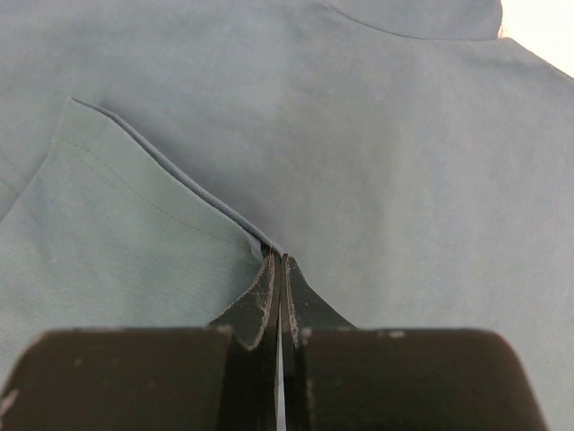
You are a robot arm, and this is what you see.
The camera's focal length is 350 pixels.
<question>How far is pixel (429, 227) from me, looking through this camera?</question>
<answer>Close to 214 millimeters.</answer>
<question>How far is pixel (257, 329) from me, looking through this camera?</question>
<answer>Close to 76 millimeters.</answer>
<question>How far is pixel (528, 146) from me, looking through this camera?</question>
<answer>Close to 231 millimeters.</answer>
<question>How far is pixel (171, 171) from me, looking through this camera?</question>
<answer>Close to 171 millimeters.</answer>
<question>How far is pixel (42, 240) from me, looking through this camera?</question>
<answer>Close to 158 millimeters.</answer>
